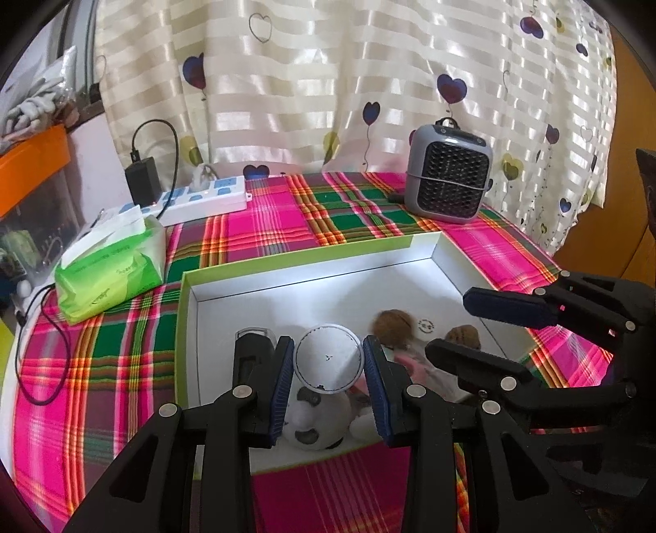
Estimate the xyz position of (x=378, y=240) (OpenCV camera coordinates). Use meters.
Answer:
(0.044, -0.034, 0.218)

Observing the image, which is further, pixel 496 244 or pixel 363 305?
pixel 496 244

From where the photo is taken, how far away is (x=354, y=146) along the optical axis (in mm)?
410

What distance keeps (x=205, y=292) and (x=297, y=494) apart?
0.166 meters

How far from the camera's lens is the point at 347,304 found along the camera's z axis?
209 mm

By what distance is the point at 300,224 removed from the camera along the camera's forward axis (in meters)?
0.304

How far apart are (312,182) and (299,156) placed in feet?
0.182

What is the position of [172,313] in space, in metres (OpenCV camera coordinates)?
(-0.135, 0.031, 0.188)

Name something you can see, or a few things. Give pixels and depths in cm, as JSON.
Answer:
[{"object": "white lid", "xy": [330, 361], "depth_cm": 11.3}, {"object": "green tissue pack", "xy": [110, 270], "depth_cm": 18.0}, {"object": "grey heater", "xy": [449, 184], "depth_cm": 29.1}, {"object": "power strip", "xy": [204, 201], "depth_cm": 29.8}, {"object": "panda-like white toy", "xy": [315, 417], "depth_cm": 12.4}, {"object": "white box", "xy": [295, 256], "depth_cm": 20.1}]

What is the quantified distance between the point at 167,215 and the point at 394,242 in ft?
0.957

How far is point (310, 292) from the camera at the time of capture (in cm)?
21.5

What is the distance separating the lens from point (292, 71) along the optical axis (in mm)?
292

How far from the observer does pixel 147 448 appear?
46 millimetres

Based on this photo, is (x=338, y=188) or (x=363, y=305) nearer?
(x=363, y=305)

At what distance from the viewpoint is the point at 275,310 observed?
199mm

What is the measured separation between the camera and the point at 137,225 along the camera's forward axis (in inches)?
7.74

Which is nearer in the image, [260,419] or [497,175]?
[260,419]

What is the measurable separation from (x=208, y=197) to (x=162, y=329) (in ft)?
0.648
